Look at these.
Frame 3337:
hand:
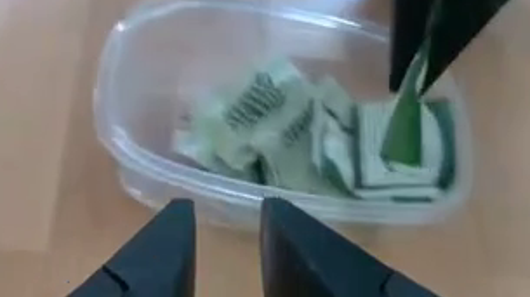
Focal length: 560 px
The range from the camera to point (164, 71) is 280mm.
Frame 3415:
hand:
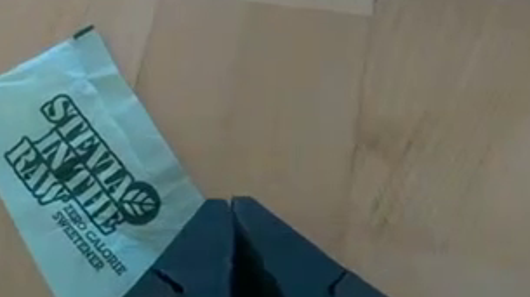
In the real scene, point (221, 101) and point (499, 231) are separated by 54mm, point to point.
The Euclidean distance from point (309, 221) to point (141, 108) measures 38mm.
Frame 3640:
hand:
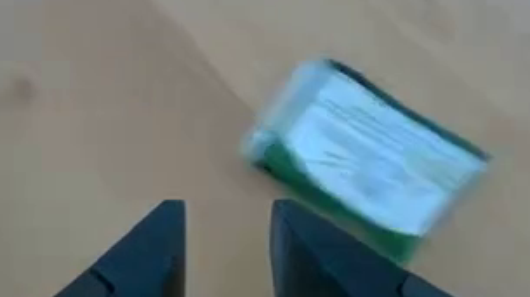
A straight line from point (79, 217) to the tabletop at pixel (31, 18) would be 71mm long.
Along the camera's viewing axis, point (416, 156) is 160mm out.
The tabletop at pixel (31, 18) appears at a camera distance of 179mm.
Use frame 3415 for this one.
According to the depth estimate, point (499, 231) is 107mm from the camera.
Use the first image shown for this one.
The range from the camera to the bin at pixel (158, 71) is 278mm.
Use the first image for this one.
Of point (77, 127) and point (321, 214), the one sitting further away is point (77, 127).
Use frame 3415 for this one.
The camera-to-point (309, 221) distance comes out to 105mm.
